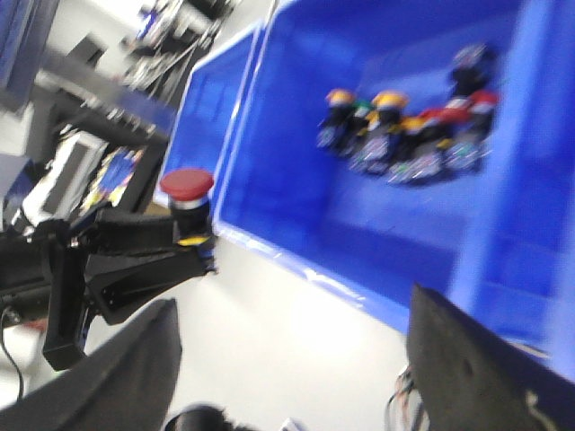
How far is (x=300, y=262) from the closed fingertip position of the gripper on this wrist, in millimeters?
255

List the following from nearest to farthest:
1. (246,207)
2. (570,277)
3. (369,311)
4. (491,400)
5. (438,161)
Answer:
(491,400) → (570,277) → (369,311) → (438,161) → (246,207)

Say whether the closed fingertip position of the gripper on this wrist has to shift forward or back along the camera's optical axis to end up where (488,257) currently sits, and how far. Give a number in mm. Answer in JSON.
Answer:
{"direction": "forward", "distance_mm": 109}

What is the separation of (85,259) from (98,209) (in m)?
0.050

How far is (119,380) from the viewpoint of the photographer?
80mm

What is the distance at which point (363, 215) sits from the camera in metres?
0.580

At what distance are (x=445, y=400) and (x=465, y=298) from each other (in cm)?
14.4

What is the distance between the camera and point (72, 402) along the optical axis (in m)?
0.070

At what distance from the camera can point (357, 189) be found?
60.5 cm

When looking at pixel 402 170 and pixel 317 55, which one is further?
pixel 317 55

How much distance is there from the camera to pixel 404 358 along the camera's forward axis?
0.499 metres

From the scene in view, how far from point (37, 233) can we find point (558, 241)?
0.330 m

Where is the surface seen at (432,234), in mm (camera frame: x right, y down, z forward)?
(156, 31, 470)

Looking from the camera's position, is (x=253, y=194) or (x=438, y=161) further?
(x=253, y=194)

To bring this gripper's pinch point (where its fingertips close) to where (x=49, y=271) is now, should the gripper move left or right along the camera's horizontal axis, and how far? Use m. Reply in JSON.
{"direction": "left", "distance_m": 0.158}

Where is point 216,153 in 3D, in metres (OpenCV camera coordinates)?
(-0.163, -0.123, 1.062)

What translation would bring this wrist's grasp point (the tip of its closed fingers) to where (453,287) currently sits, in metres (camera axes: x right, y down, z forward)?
(0.086, 0.012, 0.118)

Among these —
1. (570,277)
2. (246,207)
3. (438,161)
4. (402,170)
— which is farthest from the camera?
(246,207)

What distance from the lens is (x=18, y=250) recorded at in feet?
0.976

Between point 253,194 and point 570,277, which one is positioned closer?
point 570,277

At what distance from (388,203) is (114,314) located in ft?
1.152

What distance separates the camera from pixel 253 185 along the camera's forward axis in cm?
61.3

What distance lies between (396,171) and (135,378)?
17.93 inches

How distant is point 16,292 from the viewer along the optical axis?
30.1cm

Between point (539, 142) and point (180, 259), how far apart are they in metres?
0.232

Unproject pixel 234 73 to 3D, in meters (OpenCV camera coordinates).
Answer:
(-0.106, -0.275, 0.925)

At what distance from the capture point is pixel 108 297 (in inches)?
11.94
